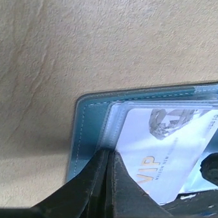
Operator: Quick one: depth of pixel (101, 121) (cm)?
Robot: ~12.9 centimeters
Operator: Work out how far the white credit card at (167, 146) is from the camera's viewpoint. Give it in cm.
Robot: ~15.0 centimeters
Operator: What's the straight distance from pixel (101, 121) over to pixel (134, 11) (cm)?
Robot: ~5.3 centimeters
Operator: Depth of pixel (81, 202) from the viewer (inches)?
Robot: ~3.1 inches
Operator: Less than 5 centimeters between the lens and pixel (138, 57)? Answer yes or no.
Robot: No
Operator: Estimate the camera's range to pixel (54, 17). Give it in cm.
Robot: ~8.8 centimeters
